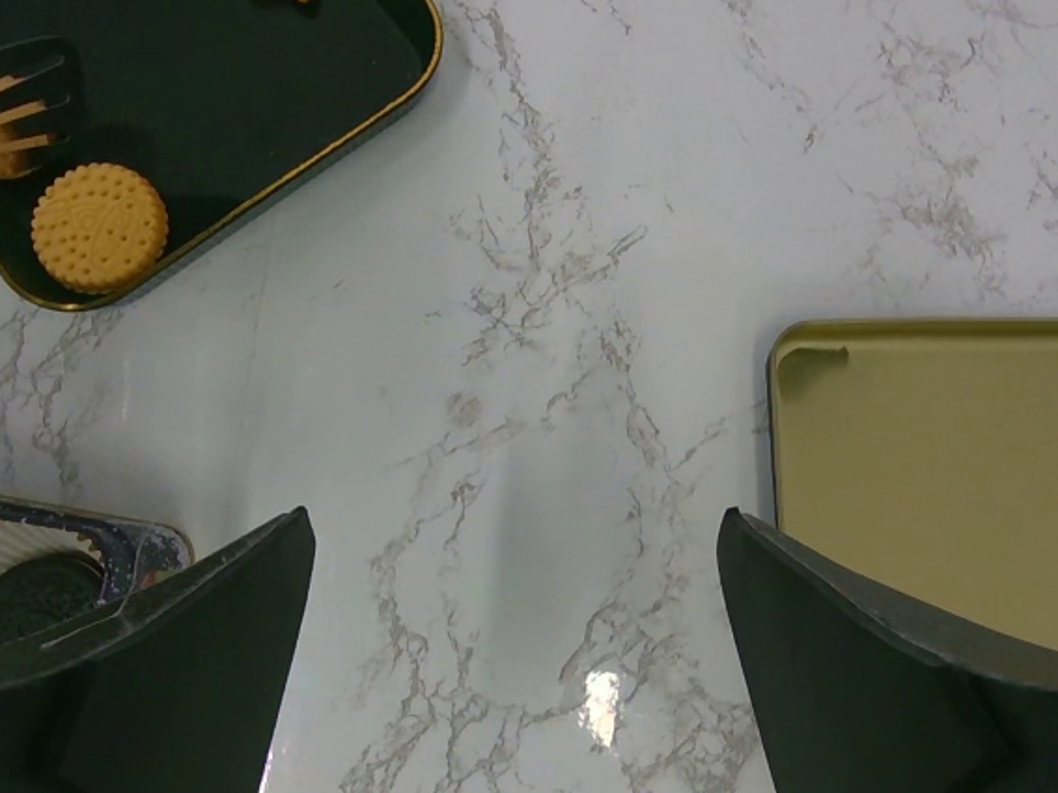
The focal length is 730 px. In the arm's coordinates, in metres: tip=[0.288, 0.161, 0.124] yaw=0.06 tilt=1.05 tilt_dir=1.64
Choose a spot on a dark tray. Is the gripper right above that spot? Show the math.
Dark tray: pixel (228, 90)
Spot straight below the gripper: (517, 549)
Error right in the picture: about -0.113 m
Error up in the picture: about 0.178 m
Picture right, in the arm's axes = (cos(yaw), sin(yaw)) = (cos(0.06), sin(0.06)) = (0.998, 0.060)
Picture up, in the arm's axes = (-sin(yaw), cos(yaw)) = (-0.060, 0.998)
Move = error right * picture right + error up * picture up = -0.113 * (0.998, 0.060) + 0.178 * (-0.060, 0.998) = (-0.123, 0.171) m
Goal = tip + move = (0.288, 0.161) + (-0.123, 0.171) = (0.165, 0.332) m
Length of the move = sqrt((-0.123)^2 + 0.171^2) = 0.211 m
Lined up (within 0.02 m)? 0.211 >= 0.02, so no
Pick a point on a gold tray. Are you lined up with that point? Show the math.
Gold tray: pixel (948, 450)
Spot straight below the gripper: (517, 549)
Error right in the picture: about 0.158 m
Error up in the picture: about 0.035 m
Picture right, in the arm's axes = (cos(yaw), sin(yaw)) = (cos(0.06), sin(0.06)) = (0.998, 0.060)
Picture up, in the arm's axes = (-sin(yaw), cos(yaw)) = (-0.060, 0.998)
Move = error right * picture right + error up * picture up = 0.158 * (0.998, 0.060) + 0.035 * (-0.060, 0.998) = (0.156, 0.044) m
Goal = tip + move = (0.288, 0.161) + (0.156, 0.044) = (0.444, 0.205) m
Length of the move = sqrt(0.156^2 + 0.044^2) = 0.162 m
Lined up (within 0.02 m)? 0.162 >= 0.02, so no
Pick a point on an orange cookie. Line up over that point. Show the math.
Orange cookie: pixel (99, 224)
Spot straight below the gripper: (517, 549)
Error right in the picture: about -0.150 m
Error up in the picture: about 0.116 m
Picture right, in the arm's axes = (cos(yaw), sin(yaw)) = (cos(0.06), sin(0.06)) = (0.998, 0.060)
Picture up, in the arm's axes = (-sin(yaw), cos(yaw)) = (-0.060, 0.998)
Move = error right * picture right + error up * picture up = -0.150 * (0.998, 0.060) + 0.116 * (-0.060, 0.998) = (-0.157, 0.107) m
Goal = tip + move = (0.288, 0.161) + (-0.157, 0.107) = (0.131, 0.268) m
Length of the move = sqrt((-0.157)^2 + 0.107^2) = 0.190 m
Lined up already (within 0.02 m)? 0.190 >= 0.02, so no
